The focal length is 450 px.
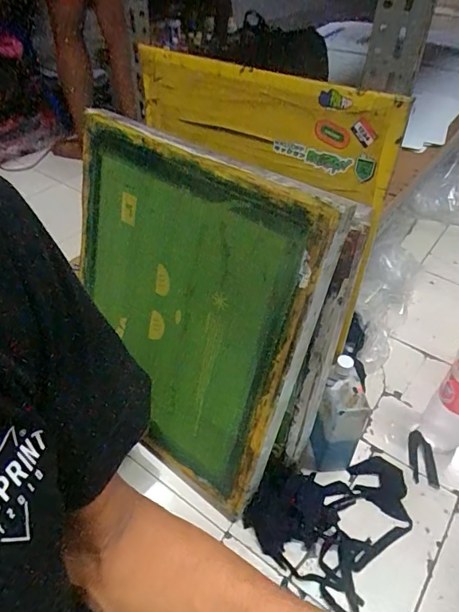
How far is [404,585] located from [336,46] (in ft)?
4.686

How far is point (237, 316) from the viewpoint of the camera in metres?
0.633

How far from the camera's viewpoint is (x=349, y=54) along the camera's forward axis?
1.358m

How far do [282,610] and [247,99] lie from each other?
625 millimetres

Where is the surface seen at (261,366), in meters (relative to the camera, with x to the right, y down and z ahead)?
(0.045, 0.084, 0.627)

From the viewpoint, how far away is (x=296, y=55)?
0.768 meters

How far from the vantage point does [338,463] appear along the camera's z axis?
2.767 feet

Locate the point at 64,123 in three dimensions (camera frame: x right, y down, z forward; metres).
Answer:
(-0.584, -0.643, 1.598)

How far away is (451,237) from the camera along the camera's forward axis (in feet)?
4.511

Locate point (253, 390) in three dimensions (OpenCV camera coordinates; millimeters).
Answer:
(35, 122, 650)

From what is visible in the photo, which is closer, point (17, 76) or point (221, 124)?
point (221, 124)

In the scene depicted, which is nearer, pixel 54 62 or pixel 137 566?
pixel 137 566

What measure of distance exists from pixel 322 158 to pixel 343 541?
0.608m

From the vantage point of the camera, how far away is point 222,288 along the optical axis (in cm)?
63.1

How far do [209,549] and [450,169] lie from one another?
1339 mm

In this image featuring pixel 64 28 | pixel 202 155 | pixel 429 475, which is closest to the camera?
pixel 202 155

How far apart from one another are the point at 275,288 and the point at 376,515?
1.548 ft

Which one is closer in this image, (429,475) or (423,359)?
(429,475)

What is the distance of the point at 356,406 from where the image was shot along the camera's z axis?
70.7 cm

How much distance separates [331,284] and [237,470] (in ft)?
1.139

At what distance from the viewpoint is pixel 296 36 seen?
746 millimetres

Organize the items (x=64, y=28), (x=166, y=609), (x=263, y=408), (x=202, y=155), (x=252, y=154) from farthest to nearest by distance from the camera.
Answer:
(x=64, y=28) → (x=252, y=154) → (x=263, y=408) → (x=202, y=155) → (x=166, y=609)

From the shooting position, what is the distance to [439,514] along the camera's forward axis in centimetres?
78.3
